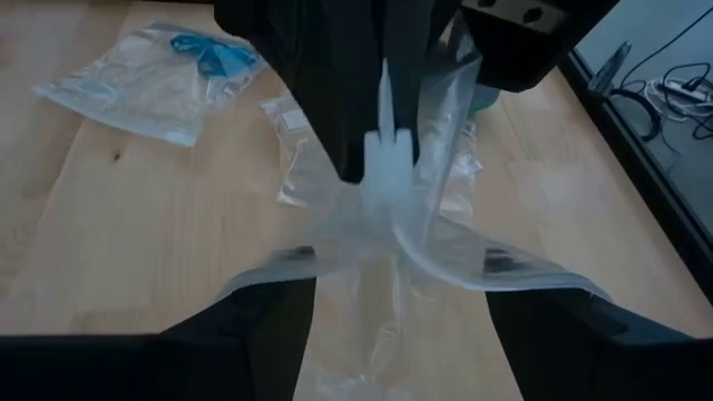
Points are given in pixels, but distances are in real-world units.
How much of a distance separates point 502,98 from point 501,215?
0.160 meters

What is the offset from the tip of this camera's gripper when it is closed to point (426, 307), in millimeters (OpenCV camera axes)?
(37, 59, 153)

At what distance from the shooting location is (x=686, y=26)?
6.961 feet

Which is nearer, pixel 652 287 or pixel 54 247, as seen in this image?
pixel 54 247

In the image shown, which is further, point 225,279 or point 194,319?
point 225,279

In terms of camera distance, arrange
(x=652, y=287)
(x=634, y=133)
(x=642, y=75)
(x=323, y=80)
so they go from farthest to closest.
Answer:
(x=642, y=75) > (x=634, y=133) > (x=652, y=287) > (x=323, y=80)

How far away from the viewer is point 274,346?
0.072 meters

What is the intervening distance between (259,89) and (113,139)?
137 millimetres

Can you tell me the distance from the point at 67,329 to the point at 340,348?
0.172 m

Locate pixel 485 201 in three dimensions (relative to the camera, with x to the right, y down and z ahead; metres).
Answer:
(0.111, 0.000, 0.322)

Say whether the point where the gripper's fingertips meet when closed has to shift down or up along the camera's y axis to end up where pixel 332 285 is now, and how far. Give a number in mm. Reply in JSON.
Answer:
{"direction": "down", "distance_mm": 43}

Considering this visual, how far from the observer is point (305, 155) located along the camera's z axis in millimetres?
325

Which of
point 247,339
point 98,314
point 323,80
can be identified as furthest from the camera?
point 98,314

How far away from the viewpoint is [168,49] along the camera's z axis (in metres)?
0.378

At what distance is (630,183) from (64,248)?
0.491 meters

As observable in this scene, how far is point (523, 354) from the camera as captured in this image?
0.082 metres

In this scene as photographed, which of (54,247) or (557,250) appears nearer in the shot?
(54,247)

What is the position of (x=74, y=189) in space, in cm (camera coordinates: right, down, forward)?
(-22.1, -0.8, 27.8)

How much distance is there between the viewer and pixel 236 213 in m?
0.285

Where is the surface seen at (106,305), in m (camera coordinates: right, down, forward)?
(-0.166, 0.069, 0.235)

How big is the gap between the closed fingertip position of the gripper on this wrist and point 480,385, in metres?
0.179

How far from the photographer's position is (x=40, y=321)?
8.88 inches

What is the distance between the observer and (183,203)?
28.4 centimetres

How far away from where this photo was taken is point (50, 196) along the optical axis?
0.894ft

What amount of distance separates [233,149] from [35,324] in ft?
0.588

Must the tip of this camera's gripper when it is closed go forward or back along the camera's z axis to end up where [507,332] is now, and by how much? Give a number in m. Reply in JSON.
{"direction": "back", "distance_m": 0.020}

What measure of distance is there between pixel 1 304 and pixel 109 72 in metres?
0.226
